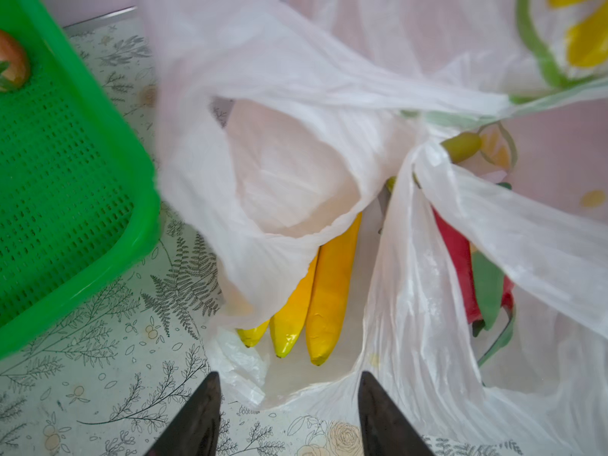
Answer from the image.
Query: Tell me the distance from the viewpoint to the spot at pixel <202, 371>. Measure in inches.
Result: about 9.4 inches
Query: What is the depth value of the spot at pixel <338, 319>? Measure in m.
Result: about 0.206 metres
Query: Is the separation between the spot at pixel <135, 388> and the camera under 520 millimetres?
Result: yes
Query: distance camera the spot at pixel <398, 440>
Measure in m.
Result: about 0.062 metres
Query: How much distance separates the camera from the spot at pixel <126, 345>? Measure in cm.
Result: about 23.8 centimetres
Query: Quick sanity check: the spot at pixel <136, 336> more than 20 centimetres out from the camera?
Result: yes
